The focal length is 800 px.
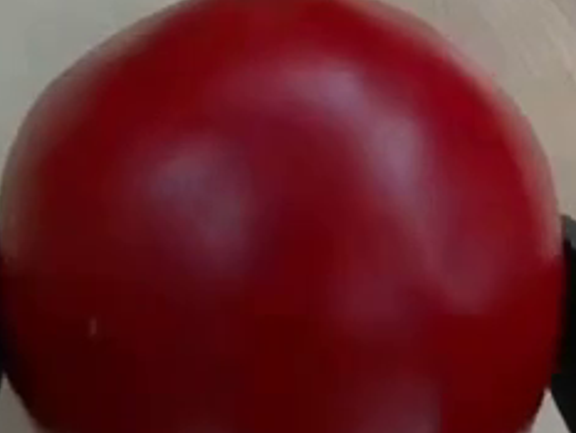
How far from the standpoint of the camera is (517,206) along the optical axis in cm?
8.4

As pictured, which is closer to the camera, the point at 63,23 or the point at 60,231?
the point at 60,231

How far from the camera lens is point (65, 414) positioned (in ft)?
0.274

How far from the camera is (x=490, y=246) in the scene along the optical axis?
81 mm

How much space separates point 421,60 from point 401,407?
0.112ft

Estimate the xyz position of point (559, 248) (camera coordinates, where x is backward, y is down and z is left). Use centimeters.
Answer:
(-9.2, 0.3, -2.9)

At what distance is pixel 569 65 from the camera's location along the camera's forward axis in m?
0.145

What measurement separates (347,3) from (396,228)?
27 millimetres

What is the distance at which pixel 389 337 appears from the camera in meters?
0.077

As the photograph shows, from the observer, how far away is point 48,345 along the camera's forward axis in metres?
0.082

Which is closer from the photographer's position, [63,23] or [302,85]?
[302,85]

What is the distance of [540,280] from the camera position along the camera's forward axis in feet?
0.283

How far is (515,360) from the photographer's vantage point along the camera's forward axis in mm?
84

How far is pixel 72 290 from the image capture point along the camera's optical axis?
0.261ft

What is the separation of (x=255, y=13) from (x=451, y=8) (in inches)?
2.66

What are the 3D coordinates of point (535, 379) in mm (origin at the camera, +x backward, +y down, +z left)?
(-88, 16, -25)

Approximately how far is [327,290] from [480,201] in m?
0.018

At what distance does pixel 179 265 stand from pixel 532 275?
3.6 cm

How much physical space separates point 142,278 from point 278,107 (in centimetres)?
2.1

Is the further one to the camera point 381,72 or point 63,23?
point 63,23

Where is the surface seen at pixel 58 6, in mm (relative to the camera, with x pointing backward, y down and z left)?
(-129, -35, 38)
